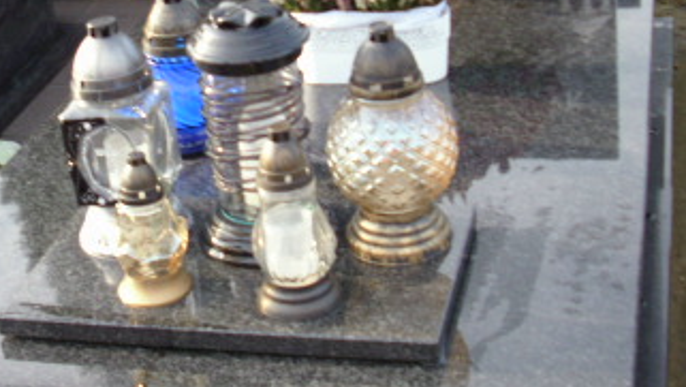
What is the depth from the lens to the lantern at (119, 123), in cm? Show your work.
Opposite edges: (81, 41), (117, 256)
True size parallel to the image plane ≈ 28.6 cm
Size in the image = sqrt((117 - 81)^2 + (256 - 41)^2) = 218 px
Focal length ≈ 1460 px
Distance = focal length * true size / size in the image = 1460 * 28.6 / 218 = 191.5 cm
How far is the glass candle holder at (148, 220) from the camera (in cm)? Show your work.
Opposite edges: (143, 153), (149, 308)
True size parallel to the image plane ≈ 19.8 cm
Size in the image = sqrt((149 - 143)^2 + (308 - 153)^2) = 155 px
Distance = focal length * true size / size in the image = 1460 * 19.8 / 155 = 186.5 cm
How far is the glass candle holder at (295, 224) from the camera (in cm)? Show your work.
Opposite edges: (288, 129), (294, 319)
True size parallel to the image plane ≈ 22.5 cm
Size in the image = sqrt((294 - 288)^2 + (319 - 129)^2) = 190 px
Distance = focal length * true size / size in the image = 1460 * 22.5 / 190 = 172.9 cm
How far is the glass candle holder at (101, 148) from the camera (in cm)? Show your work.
Opposite edges: (82, 39), (118, 255)
True size parallel to the image plane ≈ 28.5 cm
Size in the image = sqrt((118 - 82)^2 + (255 - 39)^2) = 219 px
Distance = focal length * true size / size in the image = 1460 * 28.5 / 219 = 190.0 cm
